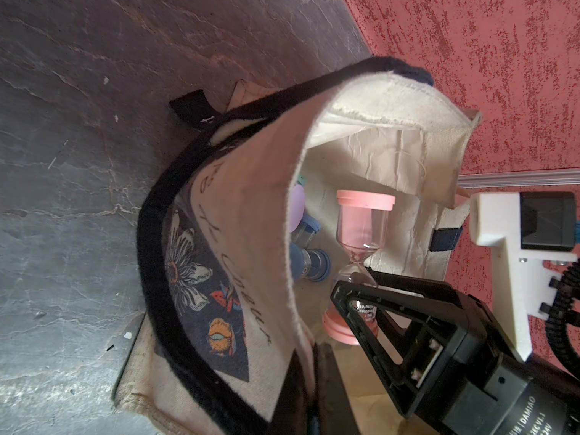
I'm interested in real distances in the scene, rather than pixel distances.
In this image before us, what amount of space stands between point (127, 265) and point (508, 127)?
82.5cm

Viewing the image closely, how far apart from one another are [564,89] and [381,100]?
0.649m

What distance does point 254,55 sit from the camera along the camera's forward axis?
326 mm

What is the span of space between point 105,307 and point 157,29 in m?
0.244

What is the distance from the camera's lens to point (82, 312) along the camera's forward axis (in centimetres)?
22.6

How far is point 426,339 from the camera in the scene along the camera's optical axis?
14.8 centimetres

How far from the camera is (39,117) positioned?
0.668 ft

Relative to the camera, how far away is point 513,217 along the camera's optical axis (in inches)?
5.45

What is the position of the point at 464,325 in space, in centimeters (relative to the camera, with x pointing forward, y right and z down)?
(13.2, 9.5, 5.5)

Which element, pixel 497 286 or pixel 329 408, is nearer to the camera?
pixel 329 408

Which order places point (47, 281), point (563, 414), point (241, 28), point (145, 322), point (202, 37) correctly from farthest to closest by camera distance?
1. point (241, 28)
2. point (202, 37)
3. point (145, 322)
4. point (47, 281)
5. point (563, 414)

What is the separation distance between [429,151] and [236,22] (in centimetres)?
26.7

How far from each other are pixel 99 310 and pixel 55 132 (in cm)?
13.8

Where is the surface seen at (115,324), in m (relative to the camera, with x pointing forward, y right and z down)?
(0.241, -0.152, 0.088)

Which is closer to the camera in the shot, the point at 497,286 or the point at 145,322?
the point at 497,286

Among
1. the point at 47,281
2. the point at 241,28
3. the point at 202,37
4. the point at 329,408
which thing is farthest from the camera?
the point at 241,28

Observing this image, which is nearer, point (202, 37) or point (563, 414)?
point (563, 414)

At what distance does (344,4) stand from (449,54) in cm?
24.1

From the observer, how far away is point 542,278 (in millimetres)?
135

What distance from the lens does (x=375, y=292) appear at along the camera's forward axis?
168mm

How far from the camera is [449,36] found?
0.468 m

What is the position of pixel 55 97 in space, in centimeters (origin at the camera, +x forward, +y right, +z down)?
(20.9, -17.7, -8.6)

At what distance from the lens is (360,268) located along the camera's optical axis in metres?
0.204
